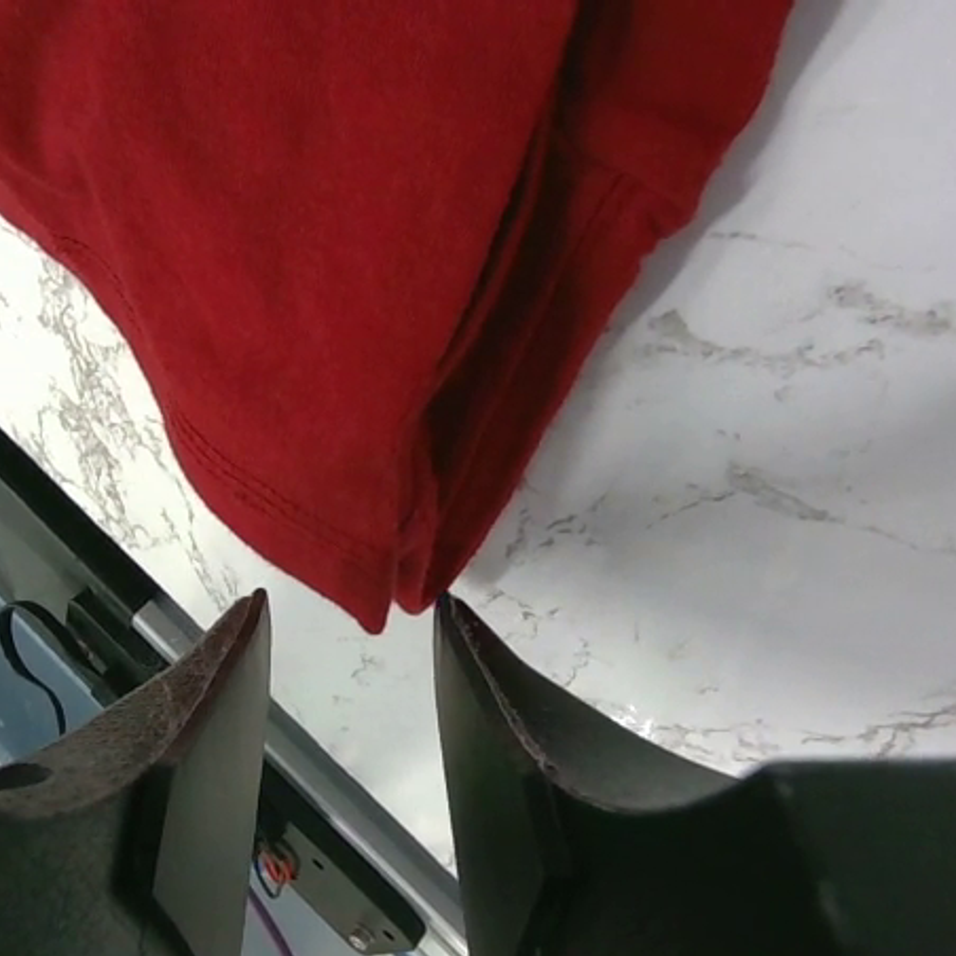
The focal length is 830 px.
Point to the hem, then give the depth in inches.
(373, 603), 6.1 inches
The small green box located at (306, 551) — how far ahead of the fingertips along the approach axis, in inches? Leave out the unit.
Not in view.
